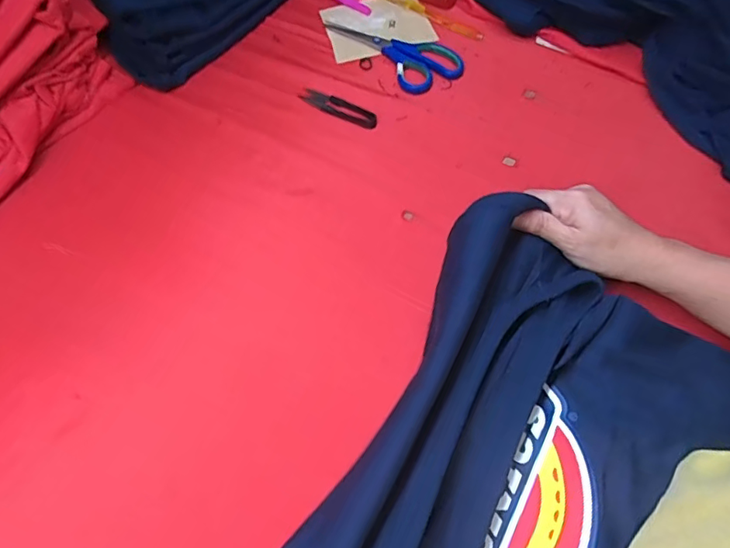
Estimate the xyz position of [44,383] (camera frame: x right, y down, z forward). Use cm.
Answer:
(-27.1, 9.2, 43.0)

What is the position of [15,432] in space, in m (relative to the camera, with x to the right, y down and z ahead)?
(-0.283, 0.128, 0.411)

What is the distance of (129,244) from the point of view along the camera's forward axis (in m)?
0.496

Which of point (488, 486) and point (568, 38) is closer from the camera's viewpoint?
point (488, 486)

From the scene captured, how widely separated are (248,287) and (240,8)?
384 mm

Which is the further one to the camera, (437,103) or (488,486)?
(437,103)

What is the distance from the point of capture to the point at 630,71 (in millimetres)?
553

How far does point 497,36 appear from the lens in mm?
607

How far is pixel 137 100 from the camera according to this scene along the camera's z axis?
1.930 ft

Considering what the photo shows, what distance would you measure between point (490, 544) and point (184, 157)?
46.1cm

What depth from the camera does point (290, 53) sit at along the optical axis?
2.035 feet

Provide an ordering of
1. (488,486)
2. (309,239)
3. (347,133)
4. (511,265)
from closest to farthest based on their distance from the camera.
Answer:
(488,486)
(511,265)
(309,239)
(347,133)

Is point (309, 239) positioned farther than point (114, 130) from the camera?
No

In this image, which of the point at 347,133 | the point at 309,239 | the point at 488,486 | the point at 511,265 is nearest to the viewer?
the point at 488,486

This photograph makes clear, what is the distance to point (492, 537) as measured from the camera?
1.151 ft

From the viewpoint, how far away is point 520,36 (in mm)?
604

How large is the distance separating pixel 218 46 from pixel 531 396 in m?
0.526

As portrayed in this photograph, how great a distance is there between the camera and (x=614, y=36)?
0.551m

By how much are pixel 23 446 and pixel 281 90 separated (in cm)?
43.1

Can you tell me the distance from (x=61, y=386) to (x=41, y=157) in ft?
0.896

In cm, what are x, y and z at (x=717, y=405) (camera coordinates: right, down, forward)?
(26.0, 9.7, 37.6)

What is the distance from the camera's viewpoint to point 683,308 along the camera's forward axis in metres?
0.404

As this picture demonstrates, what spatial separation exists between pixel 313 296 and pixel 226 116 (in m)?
0.257
